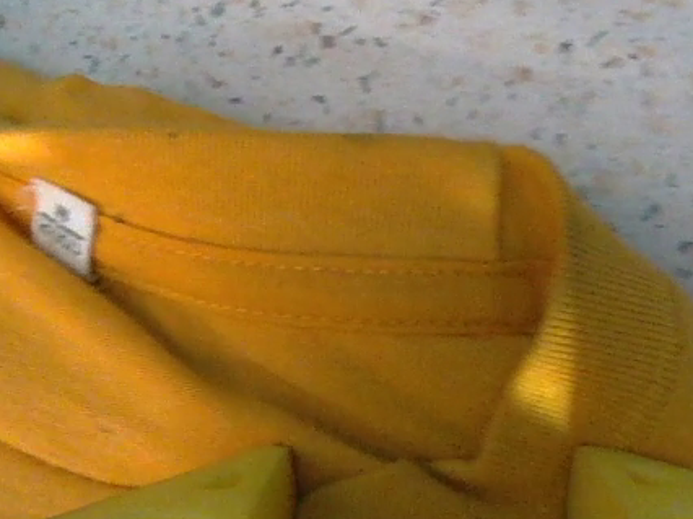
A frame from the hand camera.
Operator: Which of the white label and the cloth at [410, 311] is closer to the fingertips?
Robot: cloth
